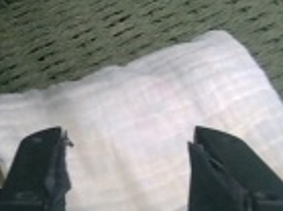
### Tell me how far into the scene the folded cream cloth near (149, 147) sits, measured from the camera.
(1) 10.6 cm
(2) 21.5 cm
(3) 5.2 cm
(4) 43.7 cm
2

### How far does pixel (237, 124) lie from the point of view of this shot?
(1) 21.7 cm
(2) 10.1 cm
1

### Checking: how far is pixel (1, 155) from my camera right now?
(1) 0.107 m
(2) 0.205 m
2

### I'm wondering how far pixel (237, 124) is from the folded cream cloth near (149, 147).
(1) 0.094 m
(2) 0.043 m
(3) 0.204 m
2

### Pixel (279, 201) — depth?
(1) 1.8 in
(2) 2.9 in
2

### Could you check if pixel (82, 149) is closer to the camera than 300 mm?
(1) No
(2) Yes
2

